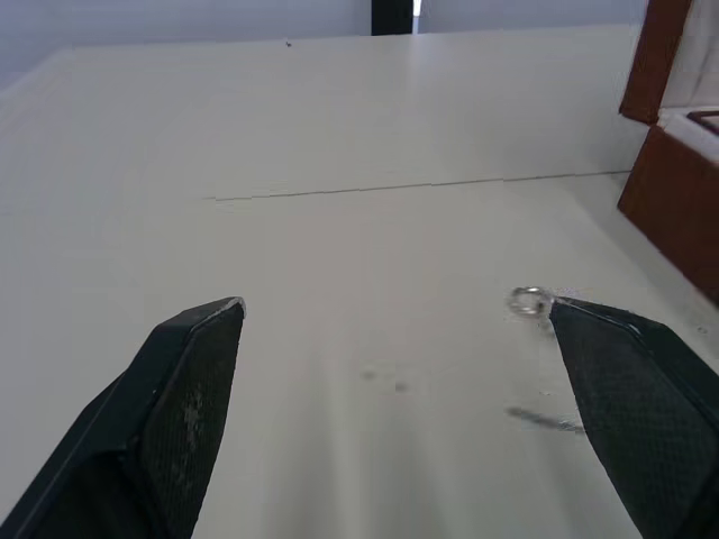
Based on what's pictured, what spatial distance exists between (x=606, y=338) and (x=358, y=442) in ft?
0.32

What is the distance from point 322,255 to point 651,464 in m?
0.18

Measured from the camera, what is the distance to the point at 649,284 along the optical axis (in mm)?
210

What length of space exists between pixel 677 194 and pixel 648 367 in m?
0.19

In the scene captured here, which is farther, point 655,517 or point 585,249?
point 585,249

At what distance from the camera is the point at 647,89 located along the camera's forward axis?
229 millimetres

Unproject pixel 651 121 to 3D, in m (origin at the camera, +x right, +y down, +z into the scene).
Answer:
(0.152, -0.075, 0.229)

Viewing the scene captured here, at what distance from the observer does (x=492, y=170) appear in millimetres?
299

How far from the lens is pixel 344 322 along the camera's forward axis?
0.19 m

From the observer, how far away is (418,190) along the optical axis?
0.923 feet

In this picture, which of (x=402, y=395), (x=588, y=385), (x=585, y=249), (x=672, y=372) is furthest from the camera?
(x=585, y=249)

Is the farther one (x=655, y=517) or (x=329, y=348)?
(x=329, y=348)

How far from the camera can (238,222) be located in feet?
0.84

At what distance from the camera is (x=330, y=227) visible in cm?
25.0

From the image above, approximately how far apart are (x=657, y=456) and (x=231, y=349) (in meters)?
0.08

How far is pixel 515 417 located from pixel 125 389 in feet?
0.44

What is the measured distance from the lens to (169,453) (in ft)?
0.20

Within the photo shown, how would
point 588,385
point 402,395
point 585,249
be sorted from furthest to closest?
point 585,249 > point 402,395 > point 588,385

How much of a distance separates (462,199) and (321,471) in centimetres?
18.4

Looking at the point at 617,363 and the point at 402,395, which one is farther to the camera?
the point at 402,395

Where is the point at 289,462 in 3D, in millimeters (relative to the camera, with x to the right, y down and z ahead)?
(-23, 64, 144)

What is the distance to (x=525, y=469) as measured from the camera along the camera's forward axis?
14.1 cm

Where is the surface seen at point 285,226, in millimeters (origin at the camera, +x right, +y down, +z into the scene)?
(-42, -23, 252)
